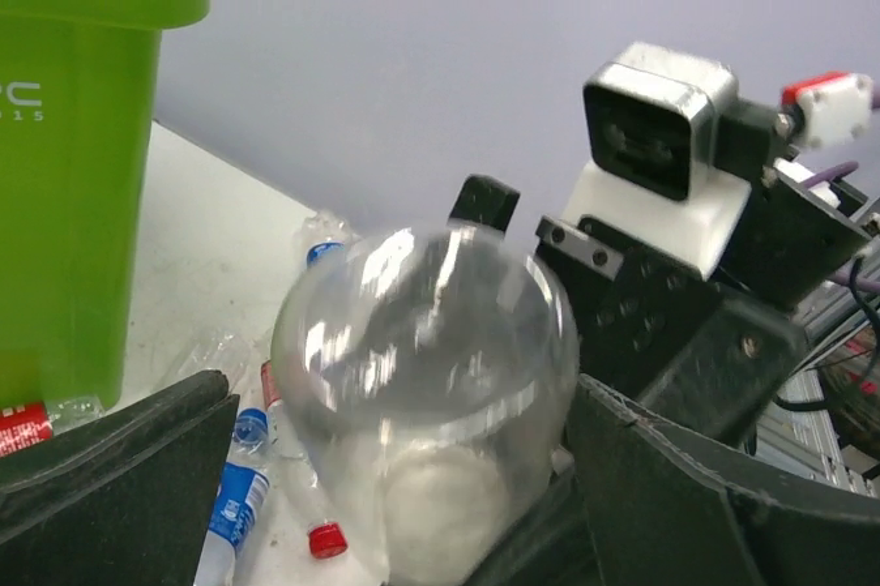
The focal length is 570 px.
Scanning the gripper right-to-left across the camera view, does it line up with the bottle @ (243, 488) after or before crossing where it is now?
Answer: after
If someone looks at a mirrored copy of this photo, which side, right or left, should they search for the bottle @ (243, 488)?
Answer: right
